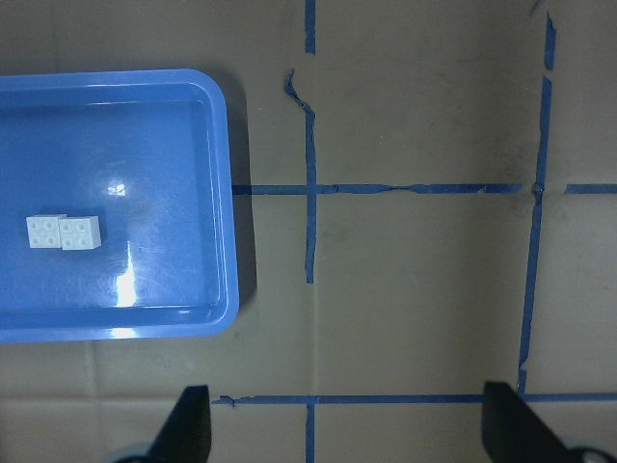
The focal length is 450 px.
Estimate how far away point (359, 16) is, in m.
0.434
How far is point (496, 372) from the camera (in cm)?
50.3
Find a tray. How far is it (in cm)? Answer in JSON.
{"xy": [127, 149], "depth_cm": 45.8}
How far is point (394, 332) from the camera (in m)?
0.494
